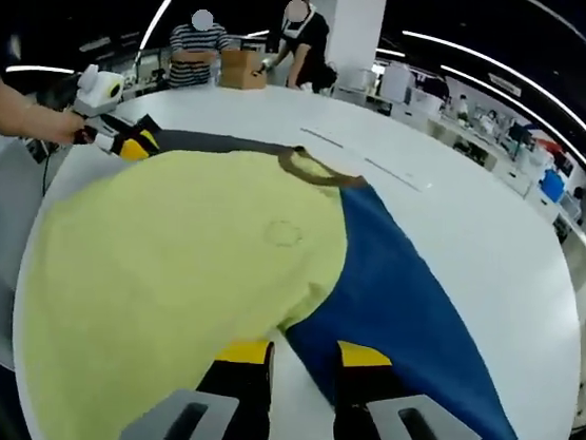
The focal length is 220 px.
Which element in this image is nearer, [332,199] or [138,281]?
[138,281]

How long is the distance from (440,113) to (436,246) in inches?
105.47

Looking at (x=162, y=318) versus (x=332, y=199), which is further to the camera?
(x=332, y=199)

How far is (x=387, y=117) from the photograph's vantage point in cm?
85.1

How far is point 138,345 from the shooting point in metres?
0.10

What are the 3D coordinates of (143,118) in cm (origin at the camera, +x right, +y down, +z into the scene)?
(-34.2, -24.1, 39.3)

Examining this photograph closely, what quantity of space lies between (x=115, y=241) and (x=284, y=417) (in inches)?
8.13

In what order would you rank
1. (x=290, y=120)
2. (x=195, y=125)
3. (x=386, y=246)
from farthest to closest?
(x=290, y=120) → (x=195, y=125) → (x=386, y=246)

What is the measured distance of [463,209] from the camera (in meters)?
0.30

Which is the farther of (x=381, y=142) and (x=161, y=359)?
(x=381, y=142)

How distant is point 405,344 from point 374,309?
3.5 centimetres

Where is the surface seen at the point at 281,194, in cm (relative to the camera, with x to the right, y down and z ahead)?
(-1.2, -2.8, 24.4)

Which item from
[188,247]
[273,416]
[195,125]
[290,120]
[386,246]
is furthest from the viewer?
[290,120]

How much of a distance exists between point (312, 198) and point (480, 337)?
22.3cm

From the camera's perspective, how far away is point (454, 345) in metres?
0.12

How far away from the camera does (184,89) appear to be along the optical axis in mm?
1233

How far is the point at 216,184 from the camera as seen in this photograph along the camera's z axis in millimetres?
250

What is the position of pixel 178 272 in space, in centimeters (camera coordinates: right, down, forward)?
(-8.8, 3.9, 15.2)

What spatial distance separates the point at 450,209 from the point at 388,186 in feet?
0.36

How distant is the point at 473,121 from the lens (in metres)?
3.54

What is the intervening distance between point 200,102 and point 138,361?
0.86 meters

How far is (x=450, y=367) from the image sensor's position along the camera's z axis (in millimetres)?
104

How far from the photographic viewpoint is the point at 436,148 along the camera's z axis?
0.60 metres
